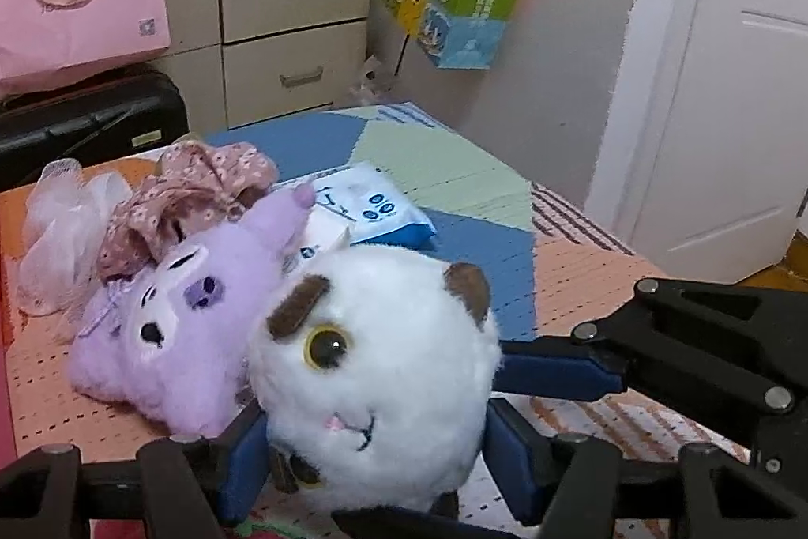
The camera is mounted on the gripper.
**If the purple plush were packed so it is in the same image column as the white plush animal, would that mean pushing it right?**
Yes.

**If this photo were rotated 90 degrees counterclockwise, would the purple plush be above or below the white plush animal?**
Below.

